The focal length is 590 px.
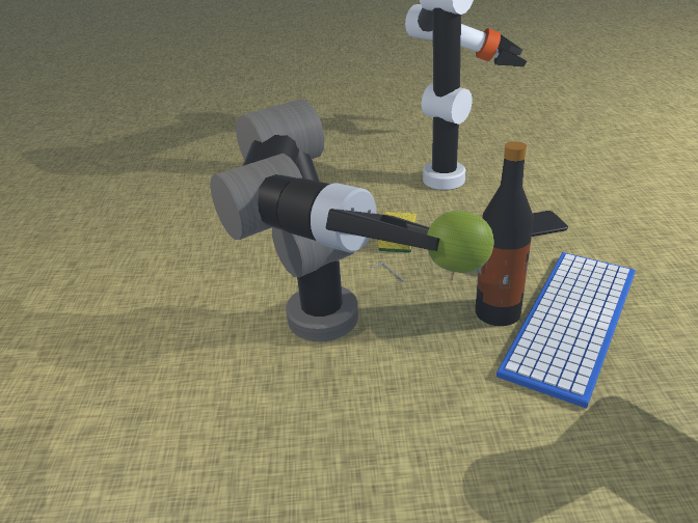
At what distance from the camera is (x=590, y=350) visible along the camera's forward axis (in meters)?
0.887

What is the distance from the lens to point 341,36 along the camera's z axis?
2.644 m

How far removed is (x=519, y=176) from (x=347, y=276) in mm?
393

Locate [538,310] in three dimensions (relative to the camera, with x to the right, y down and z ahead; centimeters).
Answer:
(31.3, 8.1, 97.1)

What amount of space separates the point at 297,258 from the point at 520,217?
334 mm

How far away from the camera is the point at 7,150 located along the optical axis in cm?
173.3

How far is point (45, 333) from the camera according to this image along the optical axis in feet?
3.356

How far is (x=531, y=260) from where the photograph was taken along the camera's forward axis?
1.118 meters

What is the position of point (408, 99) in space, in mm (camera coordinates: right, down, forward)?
(194, -526, 1910)

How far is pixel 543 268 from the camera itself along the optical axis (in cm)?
109.6

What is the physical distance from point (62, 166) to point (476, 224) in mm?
1382

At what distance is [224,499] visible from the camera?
0.732 metres

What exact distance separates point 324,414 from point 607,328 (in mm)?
462

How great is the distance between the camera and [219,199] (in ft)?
2.602

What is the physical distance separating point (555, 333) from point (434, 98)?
1.986 feet

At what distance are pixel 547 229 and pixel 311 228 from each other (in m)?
0.656

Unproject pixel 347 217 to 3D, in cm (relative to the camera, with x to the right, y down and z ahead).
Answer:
(-0.1, -4.8, 63.9)

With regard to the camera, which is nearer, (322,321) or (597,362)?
(597,362)

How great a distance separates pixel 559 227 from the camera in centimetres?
119.5
